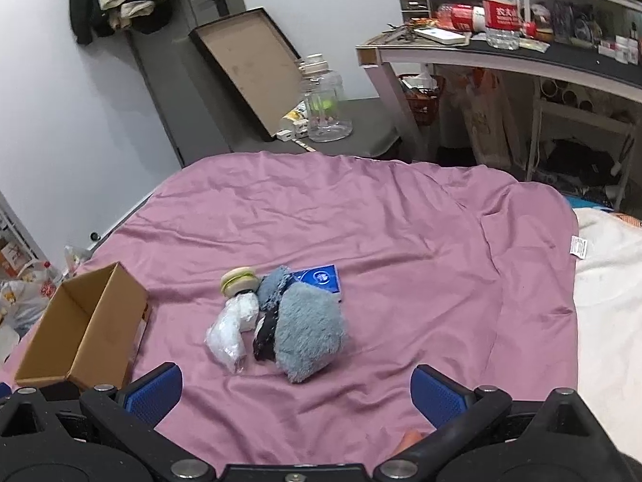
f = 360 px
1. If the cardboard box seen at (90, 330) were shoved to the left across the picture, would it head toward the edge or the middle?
the edge
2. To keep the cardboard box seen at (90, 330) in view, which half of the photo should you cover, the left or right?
right
